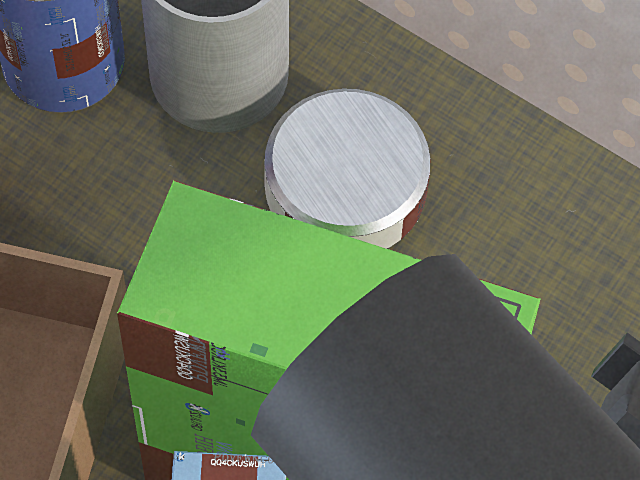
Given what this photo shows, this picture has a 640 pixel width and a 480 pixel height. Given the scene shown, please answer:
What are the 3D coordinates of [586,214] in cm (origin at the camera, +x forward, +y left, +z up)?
(116.4, -13.9, 1.3)

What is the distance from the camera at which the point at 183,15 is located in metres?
1.079

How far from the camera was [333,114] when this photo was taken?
1147 mm

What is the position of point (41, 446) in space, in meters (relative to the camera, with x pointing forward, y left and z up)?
(1.102, 0.138, -0.102)

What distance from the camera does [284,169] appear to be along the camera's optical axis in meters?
1.133

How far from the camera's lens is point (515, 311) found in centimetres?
90.6

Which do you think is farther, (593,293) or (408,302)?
(593,293)

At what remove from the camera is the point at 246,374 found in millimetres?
915

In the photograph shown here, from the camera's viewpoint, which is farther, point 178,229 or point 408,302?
point 178,229

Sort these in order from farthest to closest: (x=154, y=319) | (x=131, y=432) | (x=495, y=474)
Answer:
(x=131, y=432), (x=154, y=319), (x=495, y=474)

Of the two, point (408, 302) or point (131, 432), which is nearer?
point (408, 302)

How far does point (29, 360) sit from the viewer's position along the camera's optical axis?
1.121m

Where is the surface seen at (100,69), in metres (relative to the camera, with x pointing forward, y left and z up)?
(1.157, 0.114, 0.089)

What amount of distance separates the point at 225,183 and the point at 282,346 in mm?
282

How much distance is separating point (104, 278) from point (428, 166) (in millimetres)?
183

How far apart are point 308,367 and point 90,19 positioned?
559 millimetres

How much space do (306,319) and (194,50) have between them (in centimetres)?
24.5

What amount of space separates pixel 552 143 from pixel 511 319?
0.591m

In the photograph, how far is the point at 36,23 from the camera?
109.7 centimetres

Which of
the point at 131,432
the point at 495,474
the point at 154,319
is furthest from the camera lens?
the point at 131,432

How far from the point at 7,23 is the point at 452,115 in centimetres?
24.3

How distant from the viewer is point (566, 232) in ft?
3.804

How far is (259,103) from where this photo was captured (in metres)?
1.167
